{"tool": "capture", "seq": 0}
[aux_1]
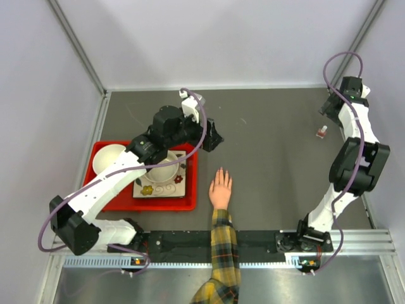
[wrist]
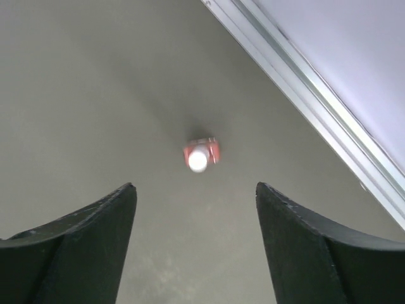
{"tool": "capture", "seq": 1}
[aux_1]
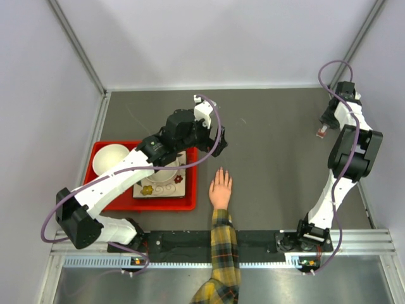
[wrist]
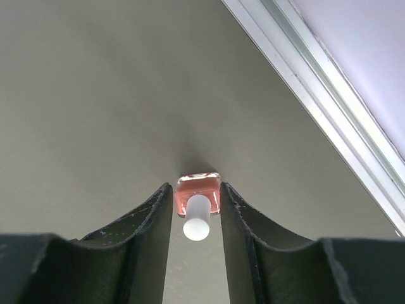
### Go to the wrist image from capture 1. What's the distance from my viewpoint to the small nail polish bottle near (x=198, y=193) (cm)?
Looks like 16.5cm.

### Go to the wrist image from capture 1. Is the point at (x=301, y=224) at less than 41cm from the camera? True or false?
true

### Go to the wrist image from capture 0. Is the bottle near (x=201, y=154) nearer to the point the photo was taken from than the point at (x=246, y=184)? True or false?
true

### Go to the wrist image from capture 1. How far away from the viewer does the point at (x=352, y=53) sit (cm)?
The point at (x=352, y=53) sits about 16.5cm away.

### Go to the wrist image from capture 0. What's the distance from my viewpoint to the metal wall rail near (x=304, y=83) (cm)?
Roughly 25.1cm.

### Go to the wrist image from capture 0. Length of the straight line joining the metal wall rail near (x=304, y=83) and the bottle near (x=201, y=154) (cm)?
Somewhere around 13.6cm.

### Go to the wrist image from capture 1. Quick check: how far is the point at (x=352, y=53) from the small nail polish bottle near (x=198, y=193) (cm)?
Just about 14.0cm.

